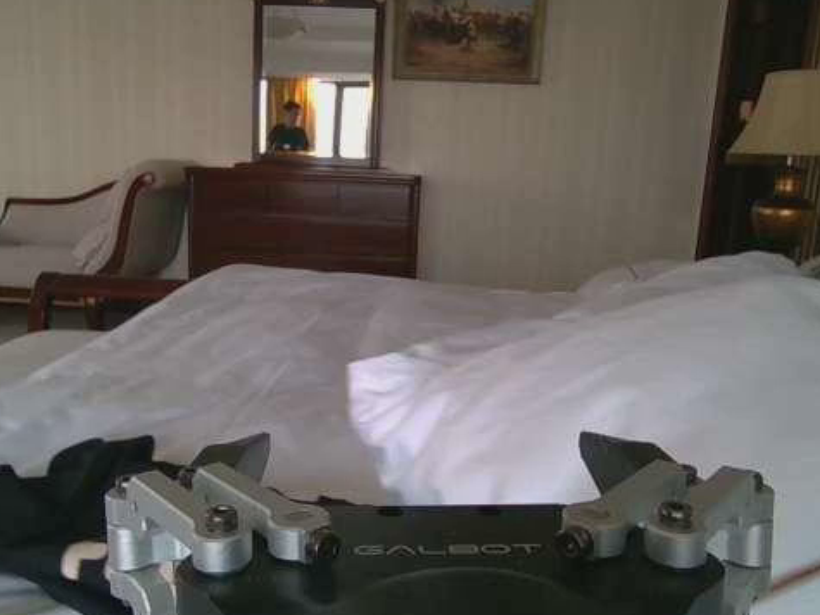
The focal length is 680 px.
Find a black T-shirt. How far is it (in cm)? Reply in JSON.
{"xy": [285, 139], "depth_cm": 366.7}
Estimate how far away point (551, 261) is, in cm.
373.7
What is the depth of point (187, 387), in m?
0.943
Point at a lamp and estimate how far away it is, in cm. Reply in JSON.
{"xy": [798, 121], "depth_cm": 226.9}
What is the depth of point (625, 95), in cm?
356.9
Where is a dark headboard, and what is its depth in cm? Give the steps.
Location: (258, 213)
Edges: (188, 218), (416, 220)
Span in the image = √((416 − 188)² + (220 − 218)²) = 228 px
True span ≈ 111.8 cm
Depth = focal length × true span ÷ span in the image = 680 × 111.8 ÷ 228 = 333.4 cm
